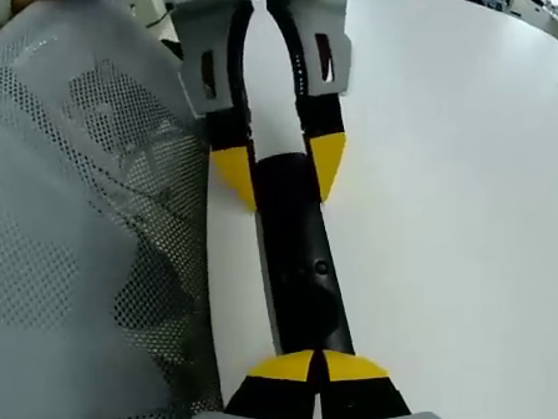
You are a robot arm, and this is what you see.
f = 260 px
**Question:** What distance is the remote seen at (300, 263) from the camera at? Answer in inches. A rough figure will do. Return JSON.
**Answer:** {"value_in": 6}

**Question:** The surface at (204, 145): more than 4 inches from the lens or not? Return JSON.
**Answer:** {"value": true}

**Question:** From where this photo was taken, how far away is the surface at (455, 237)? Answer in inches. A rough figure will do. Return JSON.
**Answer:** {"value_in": 6}

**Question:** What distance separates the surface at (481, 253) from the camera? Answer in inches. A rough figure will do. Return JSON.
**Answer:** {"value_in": 5}

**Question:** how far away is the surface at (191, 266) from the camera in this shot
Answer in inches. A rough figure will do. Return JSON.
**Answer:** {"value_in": 7}

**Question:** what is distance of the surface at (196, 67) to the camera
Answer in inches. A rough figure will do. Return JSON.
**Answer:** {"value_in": 5}

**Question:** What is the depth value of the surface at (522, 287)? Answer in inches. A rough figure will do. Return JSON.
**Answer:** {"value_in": 5}

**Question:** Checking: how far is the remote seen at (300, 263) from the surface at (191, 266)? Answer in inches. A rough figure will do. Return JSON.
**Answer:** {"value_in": 3}

